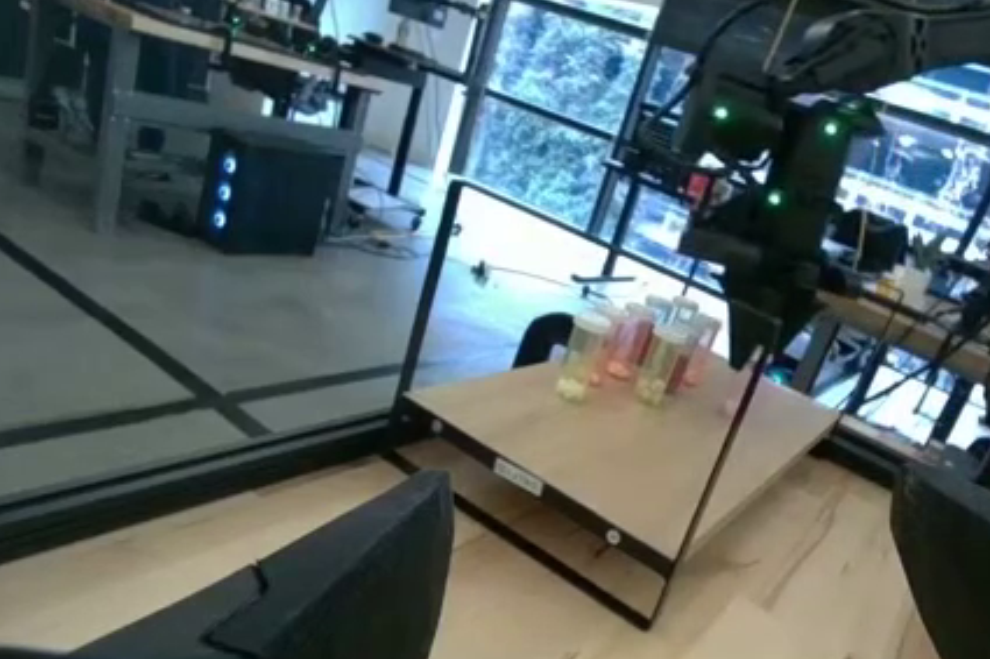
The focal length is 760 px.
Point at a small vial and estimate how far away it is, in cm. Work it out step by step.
Location: (588, 336)
Edges: (566, 397), (596, 316)
Size in pixels = sqrt((596 - 566)**2 + (397 - 316)**2) = 86 px
Physical size ~ 6.3 cm
Distance from the camera = focal length * physical size / size in pixels = 760 * 6.3 / 86 = 55.7 cm
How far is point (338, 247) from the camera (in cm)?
291.5
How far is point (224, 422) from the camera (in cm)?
161.0
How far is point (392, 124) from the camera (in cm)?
323.2
